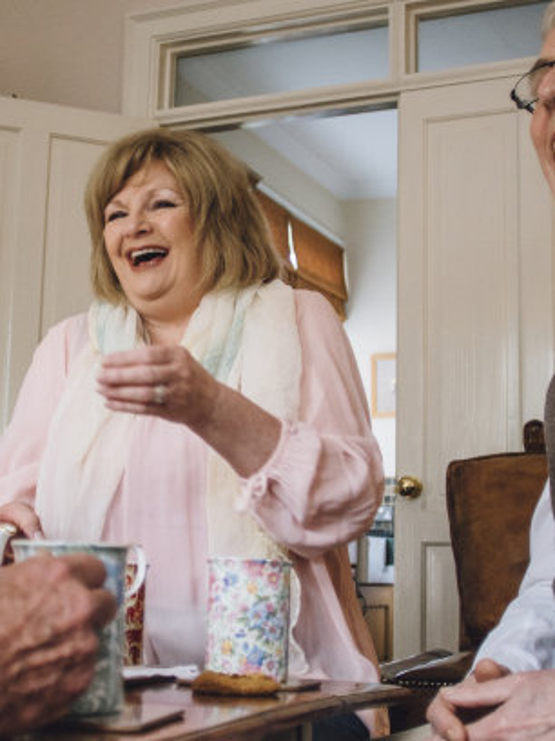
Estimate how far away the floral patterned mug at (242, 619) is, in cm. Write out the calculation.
Edges: (245, 558), (245, 675)
Real size: about 11.9 cm
Size in the image = 675 - 558 = 117 px
Focal length: about 1080 px
Depth = focal length * real size / size in the image = 1080 * 11.9 / 117 = 109.8 cm
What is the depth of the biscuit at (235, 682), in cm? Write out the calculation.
Edges: (191, 682), (281, 687)
Real size: about 8.9 cm
Size in the image = sqrt((281 - 191)^2 + (687 - 682)^2) = 90 px
Depth = focal length * real size / size in the image = 1080 * 8.9 / 90 = 106.8 cm
